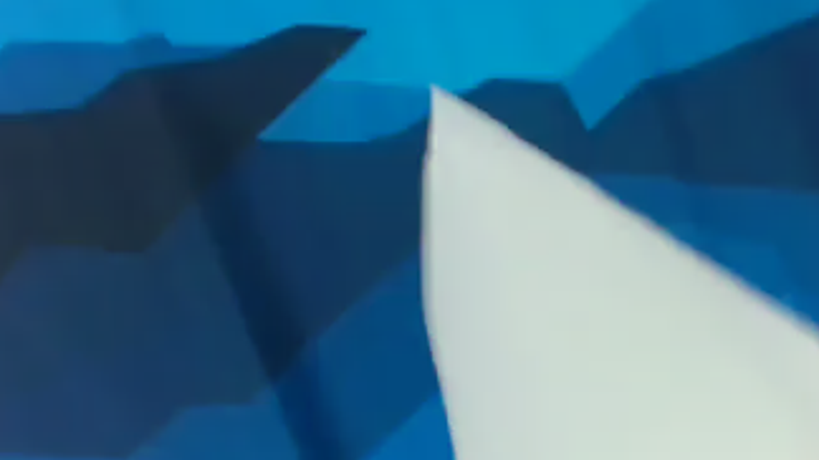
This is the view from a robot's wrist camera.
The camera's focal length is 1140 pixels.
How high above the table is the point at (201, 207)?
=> Approximately 0.0 cm
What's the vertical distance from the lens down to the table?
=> Approximately 45.4 cm
